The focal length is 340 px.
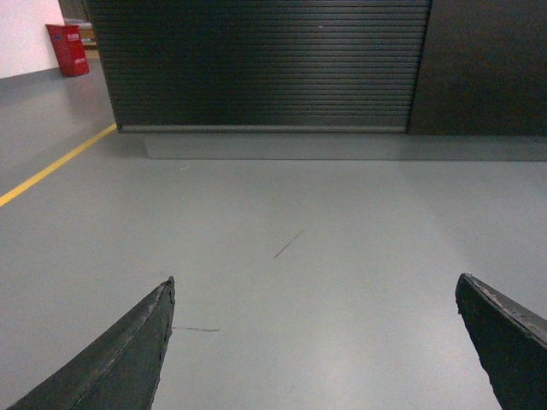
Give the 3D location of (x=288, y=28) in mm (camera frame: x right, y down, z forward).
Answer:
(31, -738, 1374)

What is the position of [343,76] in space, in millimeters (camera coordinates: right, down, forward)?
(265, -576, 1454)

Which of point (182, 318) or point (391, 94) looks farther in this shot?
point (391, 94)

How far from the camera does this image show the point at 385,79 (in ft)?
4.764

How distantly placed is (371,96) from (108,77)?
1140mm

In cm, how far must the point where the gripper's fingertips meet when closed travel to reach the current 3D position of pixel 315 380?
70.4

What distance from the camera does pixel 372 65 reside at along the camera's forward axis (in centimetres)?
142.8

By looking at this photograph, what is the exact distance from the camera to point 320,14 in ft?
4.420

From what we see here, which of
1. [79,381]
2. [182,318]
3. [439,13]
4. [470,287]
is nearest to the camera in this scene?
[79,381]

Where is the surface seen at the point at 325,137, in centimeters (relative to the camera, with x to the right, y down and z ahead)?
(21.3, -36.0, 164.7)

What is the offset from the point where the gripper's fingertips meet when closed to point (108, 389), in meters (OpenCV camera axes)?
(-0.044, 0.013, -0.031)

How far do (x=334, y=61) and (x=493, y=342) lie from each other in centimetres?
150.8

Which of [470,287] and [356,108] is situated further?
[356,108]

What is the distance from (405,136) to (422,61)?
343 mm

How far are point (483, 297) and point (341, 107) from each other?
5.008ft

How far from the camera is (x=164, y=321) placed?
9.4 centimetres

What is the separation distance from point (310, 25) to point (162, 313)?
1.498 metres

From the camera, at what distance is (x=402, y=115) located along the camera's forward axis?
152.4cm

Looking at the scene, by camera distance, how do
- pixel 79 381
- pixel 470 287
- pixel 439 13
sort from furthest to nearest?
pixel 439 13
pixel 470 287
pixel 79 381

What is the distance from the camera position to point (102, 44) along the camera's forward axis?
4.686 ft

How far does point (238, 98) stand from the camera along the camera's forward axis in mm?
1521

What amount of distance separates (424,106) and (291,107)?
575mm

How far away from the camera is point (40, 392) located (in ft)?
0.214

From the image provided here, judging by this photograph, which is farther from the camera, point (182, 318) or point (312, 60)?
point (312, 60)

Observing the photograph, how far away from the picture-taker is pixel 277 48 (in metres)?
1.412

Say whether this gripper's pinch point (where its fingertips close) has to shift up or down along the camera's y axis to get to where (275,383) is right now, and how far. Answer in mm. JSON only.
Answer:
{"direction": "down", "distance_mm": 336}

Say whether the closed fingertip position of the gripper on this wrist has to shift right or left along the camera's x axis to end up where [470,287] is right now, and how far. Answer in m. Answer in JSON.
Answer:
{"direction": "right", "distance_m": 0.042}
